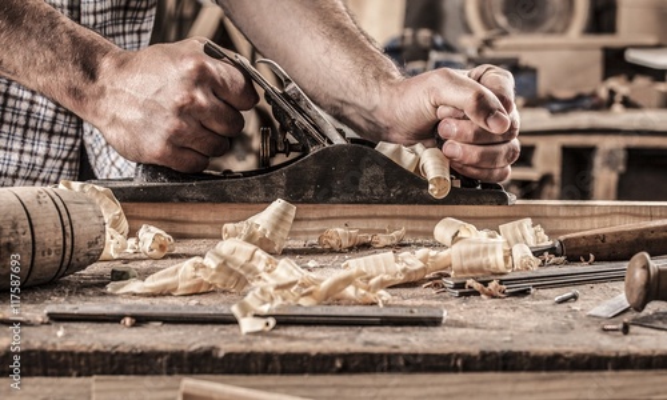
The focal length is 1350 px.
### Would you say the spot at (395, 122) or the spot at (331, 287) is farther from the camera?
The spot at (395, 122)

### Of the spot at (278, 43) and the hand plane seen at (300, 174), which one is farther from the camera?
The spot at (278, 43)

### Please compute the straight-line distance between the spot at (548, 222) and the spot at (278, 43).
~40 cm

### how far away is the spot at (548, 222) from the camera in this shot
~104 cm

### How far would I have to move to get from the hand plane seen at (300, 174) to the spot at (395, 122) in a straight line?
~15 cm

